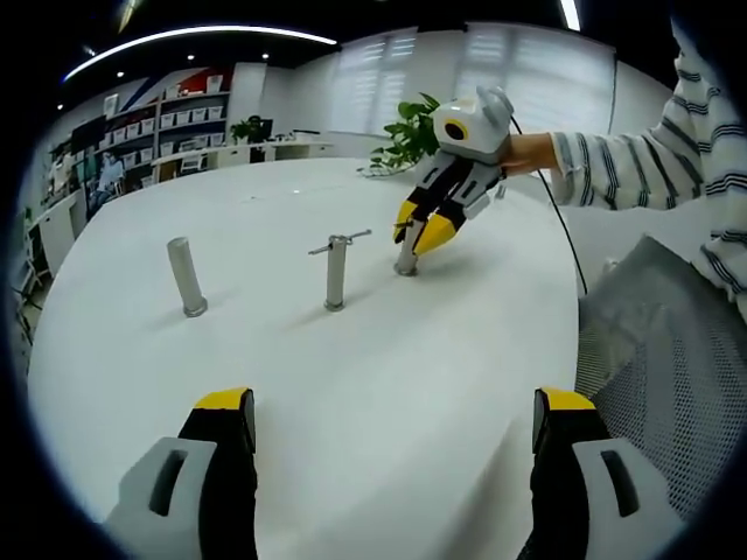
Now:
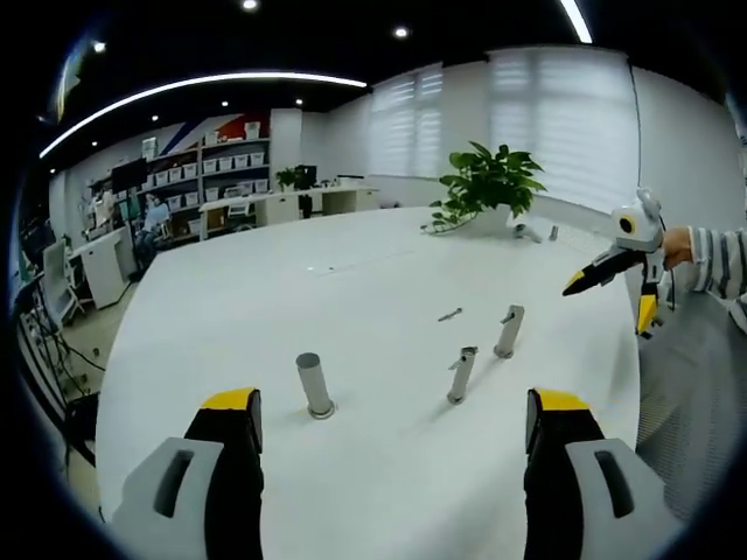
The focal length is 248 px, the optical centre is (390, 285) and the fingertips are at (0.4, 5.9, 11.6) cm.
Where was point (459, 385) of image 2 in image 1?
[335, 286]
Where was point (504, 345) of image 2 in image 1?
[404, 260]
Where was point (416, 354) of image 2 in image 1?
[307, 264]
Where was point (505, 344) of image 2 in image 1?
[405, 259]
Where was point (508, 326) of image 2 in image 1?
[406, 243]
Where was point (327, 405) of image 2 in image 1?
[198, 302]
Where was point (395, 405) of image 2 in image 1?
[267, 306]
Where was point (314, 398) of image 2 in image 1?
[187, 295]
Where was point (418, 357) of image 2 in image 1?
[308, 267]
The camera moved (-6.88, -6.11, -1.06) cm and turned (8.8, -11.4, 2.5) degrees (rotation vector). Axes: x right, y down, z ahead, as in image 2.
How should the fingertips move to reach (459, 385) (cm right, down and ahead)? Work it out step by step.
Same point in image 1: (335, 286)
Lens distortion: too large to triangulate
Depth ≈ 20.8 cm
Right of the camera ≈ 6.3 cm
Down from the camera ≈ 9.2 cm
From the fingertips = (right, down, depth) − fingertips = (6.3, 9.2, 20.8) − (0.4, 5.9, 11.6) = (5.9, 3.3, 9.2) cm
Between the fingers? no
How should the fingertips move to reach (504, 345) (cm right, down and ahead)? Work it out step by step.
Same point in image 1: (404, 260)
Lens distortion: too large to triangulate
Depth ≈ 27.0 cm
Right of the camera ≈ 13.7 cm
Down from the camera ≈ 7.3 cm
From the fingertips = (right, down, depth) − fingertips = (13.7, 7.3, 27.0) − (0.4, 5.9, 11.6) = (13.3, 1.4, 15.4) cm
Between the fingers? no
